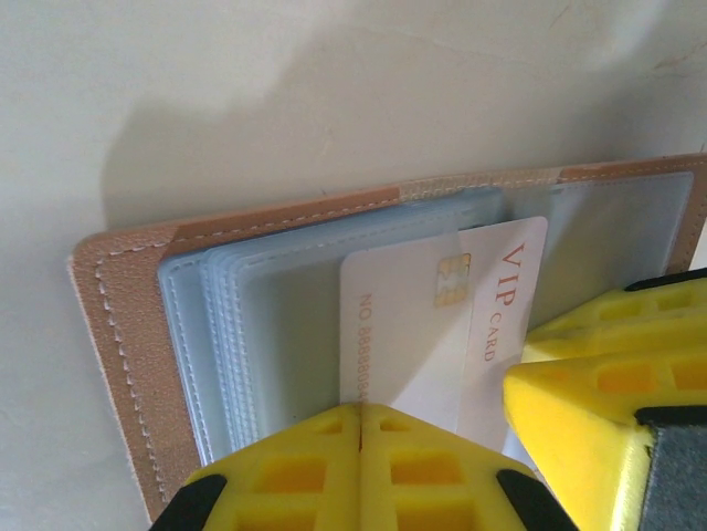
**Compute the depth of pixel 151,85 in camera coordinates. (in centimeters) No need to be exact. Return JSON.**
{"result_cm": 6}

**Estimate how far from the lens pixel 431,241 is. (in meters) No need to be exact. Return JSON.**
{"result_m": 0.09}

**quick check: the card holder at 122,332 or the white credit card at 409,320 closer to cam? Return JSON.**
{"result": "card holder"}

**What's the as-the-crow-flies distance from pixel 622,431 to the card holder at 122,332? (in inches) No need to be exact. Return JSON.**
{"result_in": 3}

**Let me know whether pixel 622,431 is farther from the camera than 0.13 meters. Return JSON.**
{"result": false}

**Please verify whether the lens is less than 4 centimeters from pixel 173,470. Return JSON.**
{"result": false}

